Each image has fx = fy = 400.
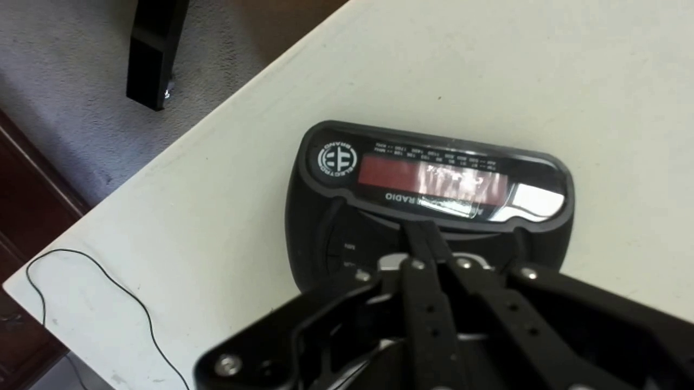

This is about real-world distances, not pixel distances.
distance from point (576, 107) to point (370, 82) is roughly 101 millimetres
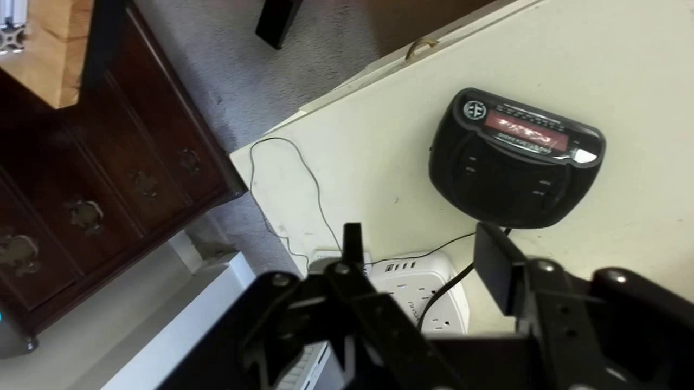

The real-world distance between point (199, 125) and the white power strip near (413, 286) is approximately 957 millimetres.
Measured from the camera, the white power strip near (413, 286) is 445 millimetres away.
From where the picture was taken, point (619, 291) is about 110 millimetres away.
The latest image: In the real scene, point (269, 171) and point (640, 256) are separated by 405 millimetres, point to point.
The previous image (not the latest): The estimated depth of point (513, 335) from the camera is 87 millimetres.
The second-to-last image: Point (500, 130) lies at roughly 203 millimetres from the camera.
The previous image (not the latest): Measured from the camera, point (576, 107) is 194 millimetres away.
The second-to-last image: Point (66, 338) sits 318 millimetres from the camera.
